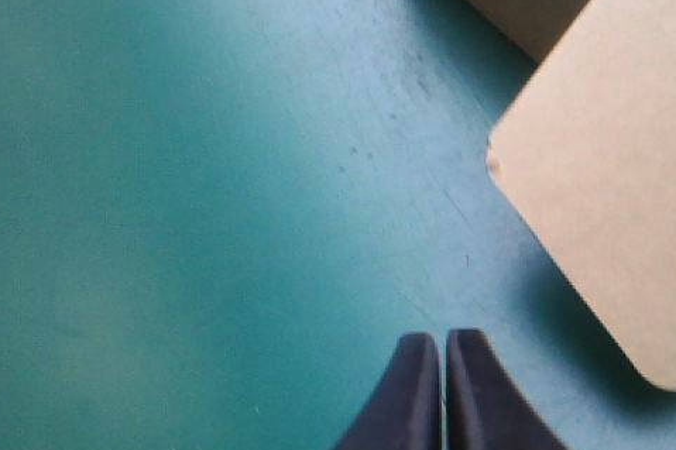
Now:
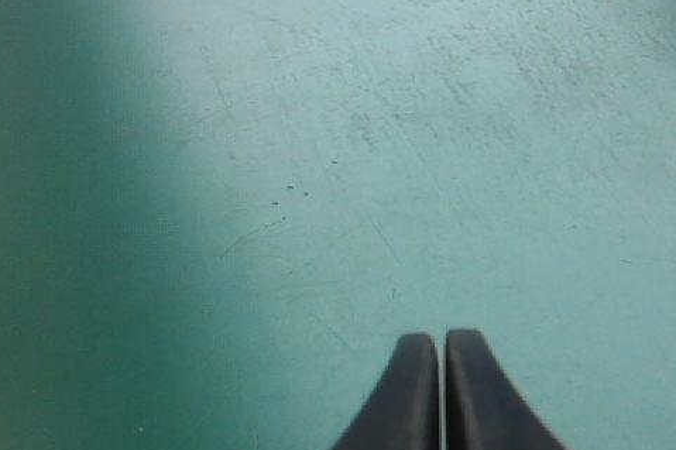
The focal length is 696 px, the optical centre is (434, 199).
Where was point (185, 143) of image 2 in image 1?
[241, 104]
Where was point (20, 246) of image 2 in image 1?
[112, 237]
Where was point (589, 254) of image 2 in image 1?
hidden
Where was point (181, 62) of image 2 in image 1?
[219, 2]
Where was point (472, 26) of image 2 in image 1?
out of view
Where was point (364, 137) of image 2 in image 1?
[419, 80]
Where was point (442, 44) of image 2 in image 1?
out of view
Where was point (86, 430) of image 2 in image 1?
[210, 421]
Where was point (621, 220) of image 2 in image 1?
out of view
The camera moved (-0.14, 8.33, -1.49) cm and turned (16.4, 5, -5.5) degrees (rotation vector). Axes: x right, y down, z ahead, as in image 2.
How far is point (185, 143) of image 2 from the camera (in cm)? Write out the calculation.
Same point in image 1: (241, 104)
Lens distortion: small
Corrected for the turn = (241, 104) rotated by (-16.4, -5, 5.5) degrees = (175, 283)
Shift in y = 283 - 143 = 140 px
Pixels from centre = 283 - 199 = 84 px
Depth = (focal length * move down - pixels from centre * move ahead) / shift = (696 * 8.33 - 84 * (-1.49)) / 140 = (5797.68 - (-125.16)) / 140 = 5922.84 / 140 = 42.3 cm
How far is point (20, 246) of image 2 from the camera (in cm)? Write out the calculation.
Same point in image 1: (112, 237)
Lens distortion: small
Corrected for the turn = (112, 237) rotated by (-16.4, -5, 5.5) degrees = (2, 414)
Shift in y = 414 - 246 = 168 px
Pixels from centre = 414 - 199 = 215 px
Depth = (focal length * move down - pixels from centre * move ahead) / shift = (696 * 8.33 - 215 * (-1.49)) / 168 = (5797.68 - (-320.35)) / 168 = 6118.03 / 168 = 36.4 cm
